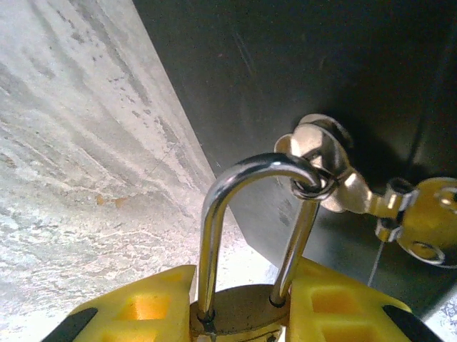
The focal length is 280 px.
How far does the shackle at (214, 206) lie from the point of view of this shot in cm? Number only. 5.7
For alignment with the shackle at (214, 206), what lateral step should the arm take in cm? 0.5 to the left
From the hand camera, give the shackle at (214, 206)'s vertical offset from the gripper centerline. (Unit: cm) 4.0 up
